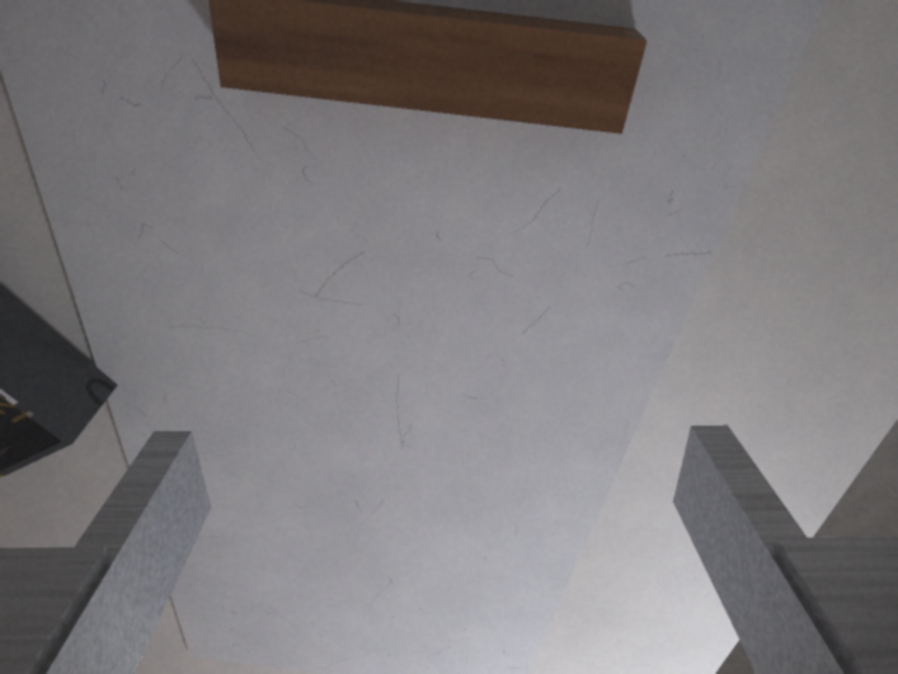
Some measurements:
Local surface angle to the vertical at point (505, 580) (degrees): 90
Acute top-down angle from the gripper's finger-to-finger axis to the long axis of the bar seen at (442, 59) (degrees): 5
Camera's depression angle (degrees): 53
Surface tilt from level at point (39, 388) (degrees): 90
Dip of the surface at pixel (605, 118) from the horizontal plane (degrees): 0
